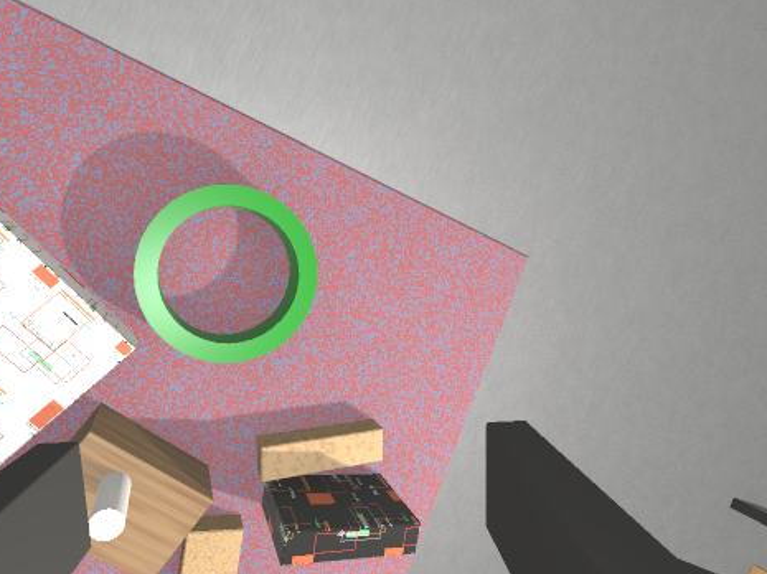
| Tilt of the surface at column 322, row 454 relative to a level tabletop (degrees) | 0° |
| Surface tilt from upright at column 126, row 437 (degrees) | 0° |
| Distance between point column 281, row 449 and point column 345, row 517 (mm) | 54 millimeters |
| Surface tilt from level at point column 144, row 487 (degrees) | 0° |
